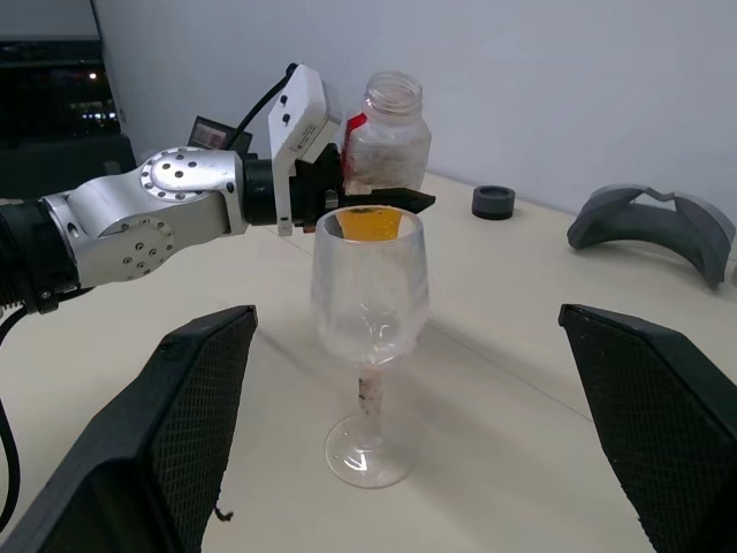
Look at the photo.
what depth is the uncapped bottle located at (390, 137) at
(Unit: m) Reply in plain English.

The distance from the camera to the uncapped bottle located at (390, 137) comes out to 0.294 m.

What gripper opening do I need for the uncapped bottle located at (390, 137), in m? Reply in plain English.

The uncapped bottle located at (390, 137) measures 0.058 m across.

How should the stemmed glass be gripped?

Gently, keeping it upright

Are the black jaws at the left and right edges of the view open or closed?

The jaws are open, with a wide gap between them.

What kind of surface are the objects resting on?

A pale, cream-coloured tabletop

